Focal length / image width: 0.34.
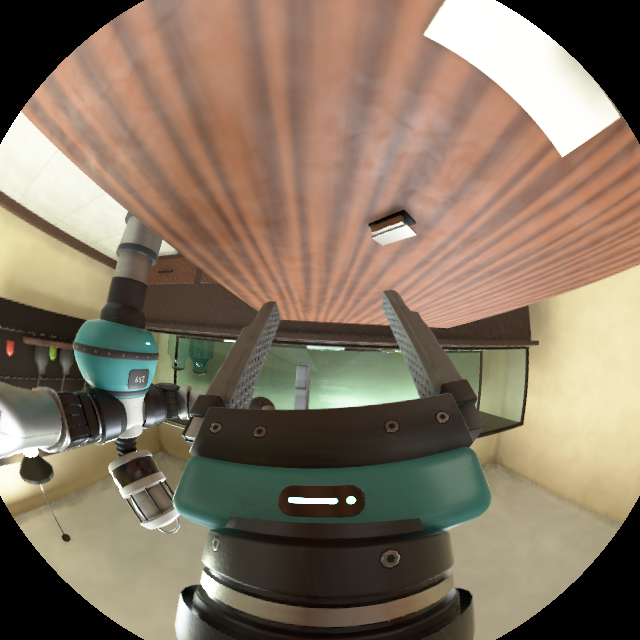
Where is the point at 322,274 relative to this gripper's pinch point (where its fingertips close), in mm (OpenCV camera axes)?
(-2, -95, 337)

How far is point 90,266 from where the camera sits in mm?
1770

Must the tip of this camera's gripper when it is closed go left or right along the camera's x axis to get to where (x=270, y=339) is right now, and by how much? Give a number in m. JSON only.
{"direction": "left", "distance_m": 0.041}

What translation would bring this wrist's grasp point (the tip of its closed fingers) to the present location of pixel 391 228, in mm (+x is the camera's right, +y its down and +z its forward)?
(86, -109, 95)

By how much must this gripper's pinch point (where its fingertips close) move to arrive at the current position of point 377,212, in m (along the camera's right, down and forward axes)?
(0.068, -0.131, 0.093)

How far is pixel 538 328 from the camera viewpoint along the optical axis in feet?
8.396

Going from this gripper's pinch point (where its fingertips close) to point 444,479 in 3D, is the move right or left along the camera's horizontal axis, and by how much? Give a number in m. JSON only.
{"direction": "right", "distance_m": 0.021}

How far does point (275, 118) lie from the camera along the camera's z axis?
0.128 meters

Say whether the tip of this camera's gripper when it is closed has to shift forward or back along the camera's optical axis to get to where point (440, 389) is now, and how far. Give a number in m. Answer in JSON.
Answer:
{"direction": "back", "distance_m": 0.095}

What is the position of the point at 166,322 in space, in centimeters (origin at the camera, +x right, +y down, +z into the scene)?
(-167.9, 2.7, 200.4)

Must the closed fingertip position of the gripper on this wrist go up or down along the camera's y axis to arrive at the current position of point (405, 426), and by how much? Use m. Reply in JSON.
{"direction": "down", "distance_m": 0.040}

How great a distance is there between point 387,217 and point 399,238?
0.035m

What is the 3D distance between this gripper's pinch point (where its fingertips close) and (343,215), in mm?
171

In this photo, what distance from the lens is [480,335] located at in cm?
194.2

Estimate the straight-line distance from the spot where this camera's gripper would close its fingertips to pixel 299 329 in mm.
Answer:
1822

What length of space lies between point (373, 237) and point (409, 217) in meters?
0.058

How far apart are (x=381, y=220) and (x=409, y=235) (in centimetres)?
4.3

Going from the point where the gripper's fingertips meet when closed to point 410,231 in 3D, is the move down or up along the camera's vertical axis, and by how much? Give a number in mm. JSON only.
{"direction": "up", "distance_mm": 105}

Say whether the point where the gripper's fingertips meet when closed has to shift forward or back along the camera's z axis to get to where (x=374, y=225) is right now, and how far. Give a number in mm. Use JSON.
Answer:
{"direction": "forward", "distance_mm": 111}

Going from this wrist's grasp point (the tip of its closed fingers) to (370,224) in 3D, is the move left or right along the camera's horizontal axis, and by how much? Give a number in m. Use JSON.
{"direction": "right", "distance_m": 0.063}
